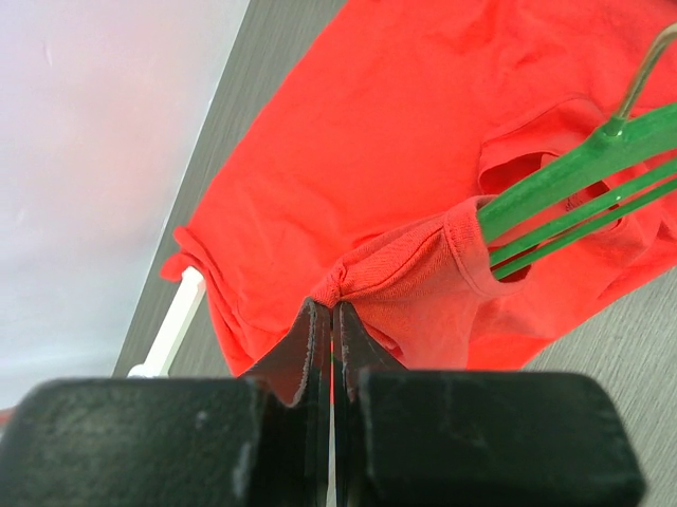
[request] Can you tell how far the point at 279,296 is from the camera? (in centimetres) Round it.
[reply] approx. 51 cm
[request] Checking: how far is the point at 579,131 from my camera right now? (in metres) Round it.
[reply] approx. 0.35 m
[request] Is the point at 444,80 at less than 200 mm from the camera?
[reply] no
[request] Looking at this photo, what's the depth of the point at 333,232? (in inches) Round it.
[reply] approx. 19 in
